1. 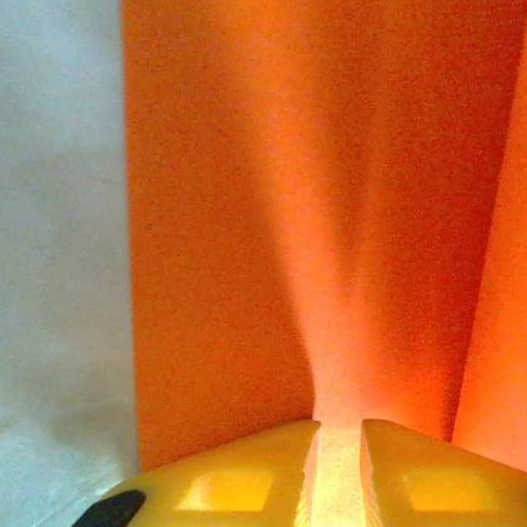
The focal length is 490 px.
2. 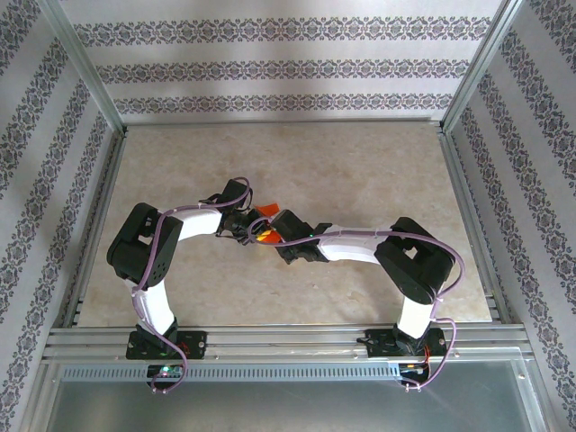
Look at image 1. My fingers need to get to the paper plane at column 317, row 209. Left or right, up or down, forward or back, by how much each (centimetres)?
left by 0.3, up by 4.9, back by 0.6
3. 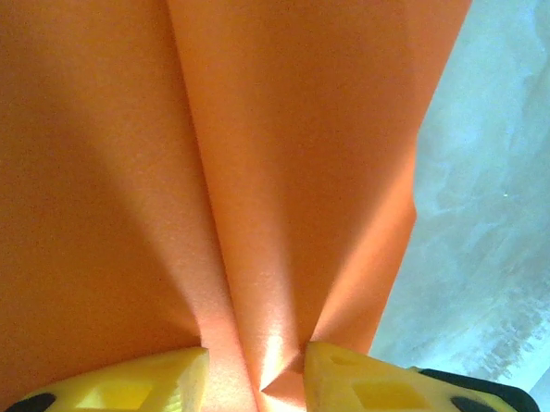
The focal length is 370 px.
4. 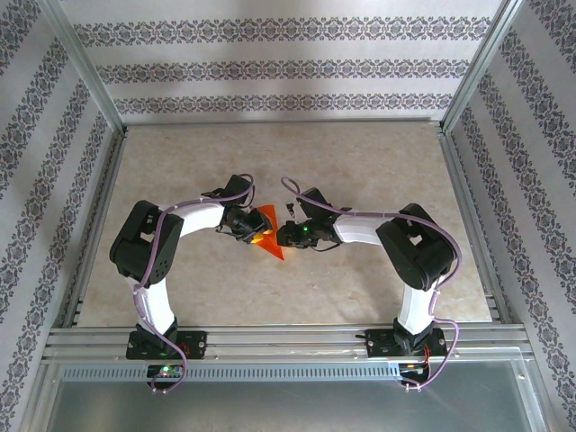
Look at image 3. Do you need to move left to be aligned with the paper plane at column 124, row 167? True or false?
True
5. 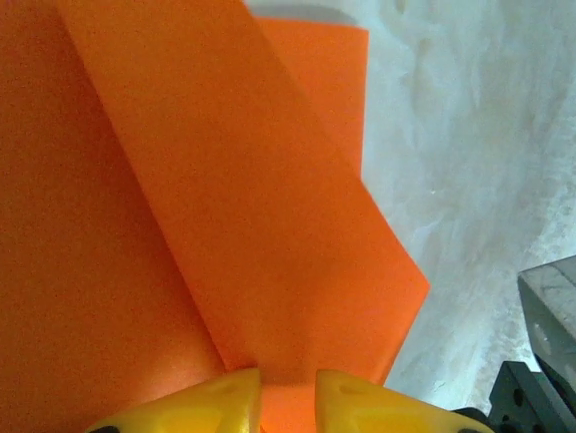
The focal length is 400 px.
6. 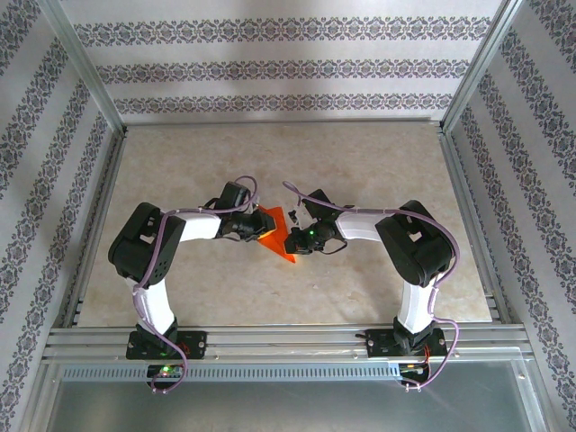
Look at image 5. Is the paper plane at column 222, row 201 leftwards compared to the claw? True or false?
True
